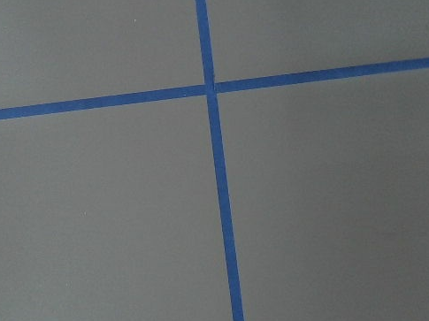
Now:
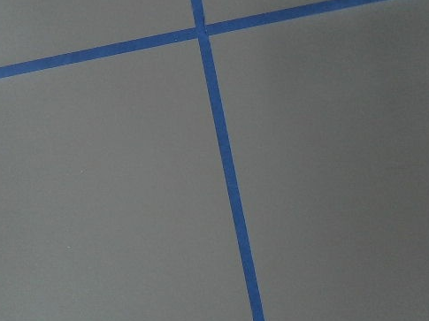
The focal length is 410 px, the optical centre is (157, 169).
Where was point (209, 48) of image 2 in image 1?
[216, 104]
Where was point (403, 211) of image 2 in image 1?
[393, 277]
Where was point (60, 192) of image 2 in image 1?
[62, 231]
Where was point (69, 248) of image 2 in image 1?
[66, 286]
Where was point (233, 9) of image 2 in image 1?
[242, 70]
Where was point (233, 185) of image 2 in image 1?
[230, 238]
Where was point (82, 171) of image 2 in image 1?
[85, 212]
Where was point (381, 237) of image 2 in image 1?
[370, 300]
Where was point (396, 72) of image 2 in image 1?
[394, 142]
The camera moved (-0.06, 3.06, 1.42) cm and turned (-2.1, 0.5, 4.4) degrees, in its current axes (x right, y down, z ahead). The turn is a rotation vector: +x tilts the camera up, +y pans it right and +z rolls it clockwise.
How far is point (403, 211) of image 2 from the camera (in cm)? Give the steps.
In image 1: (393, 277)
Lens distortion: small
With the camera's turn undone = (393, 277) rotated by (2.1, -0.5, -4.4) degrees = (393, 243)
Parallax in y = 243 − 211 = 32 px
Pixels from centre = 243 − 169 = 74 px
Depth = (focal length × move down − pixels from centre × move ahead) / parallax = (410 × 3.06 − 74 × 1.42) / 32 = (1254.6 − 105.08) / 32 = 1149.52 / 32 = 35.9 cm
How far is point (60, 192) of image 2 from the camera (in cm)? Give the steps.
In image 1: (62, 231)
Lens distortion: small
With the camera's turn undone = (62, 231) rotated by (2.1, -0.5, -4.4) degrees = (63, 223)
Parallax in y = 223 − 192 = 31 px
Pixels from centre = 223 − 169 = 54 px
Depth = (focal length × move down − pixels from centre × move ahead) / parallax = (410 × 3.06 − 54 × 1.42) / 31 = (1254.6 − 76.68) / 31 = 1177.92 / 31 = 38.0 cm
